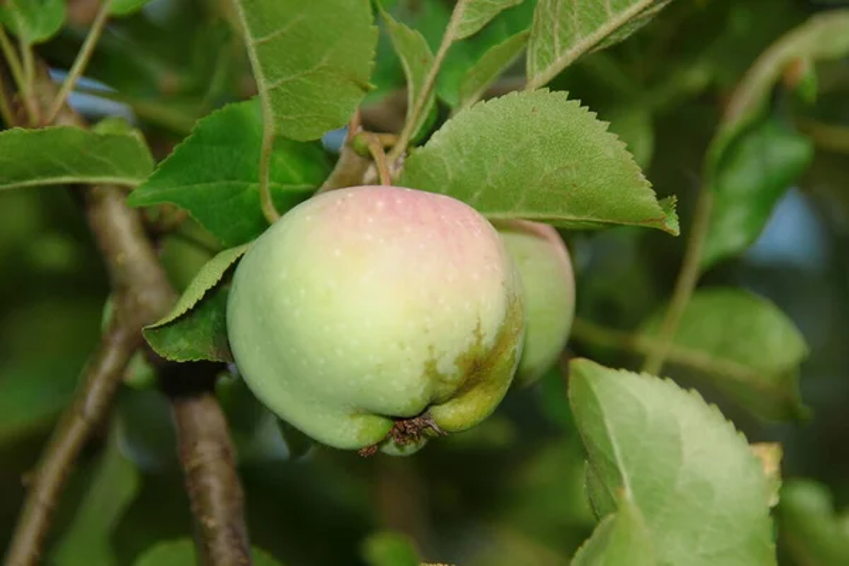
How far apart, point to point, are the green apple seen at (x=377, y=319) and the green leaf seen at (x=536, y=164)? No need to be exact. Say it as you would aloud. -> six centimetres
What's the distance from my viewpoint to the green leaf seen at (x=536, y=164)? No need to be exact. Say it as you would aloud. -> forty-one centimetres
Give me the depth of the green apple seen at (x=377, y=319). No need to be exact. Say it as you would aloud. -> thirty-eight centimetres
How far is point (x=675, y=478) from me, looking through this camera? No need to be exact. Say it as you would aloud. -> forty centimetres
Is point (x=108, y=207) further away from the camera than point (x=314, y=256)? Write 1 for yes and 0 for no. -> 1
